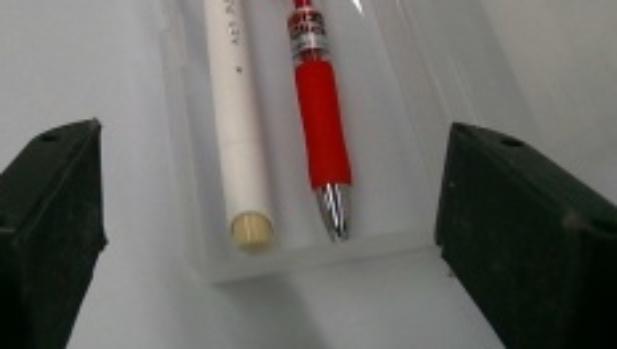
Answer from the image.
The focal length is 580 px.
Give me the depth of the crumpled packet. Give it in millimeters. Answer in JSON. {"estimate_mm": null}
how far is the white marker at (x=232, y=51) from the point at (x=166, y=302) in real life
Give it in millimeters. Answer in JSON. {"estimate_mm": 77}
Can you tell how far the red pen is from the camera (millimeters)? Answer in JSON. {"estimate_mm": 173}
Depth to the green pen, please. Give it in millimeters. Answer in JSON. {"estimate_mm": null}
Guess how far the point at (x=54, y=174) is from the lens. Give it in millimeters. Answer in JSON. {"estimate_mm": 77}
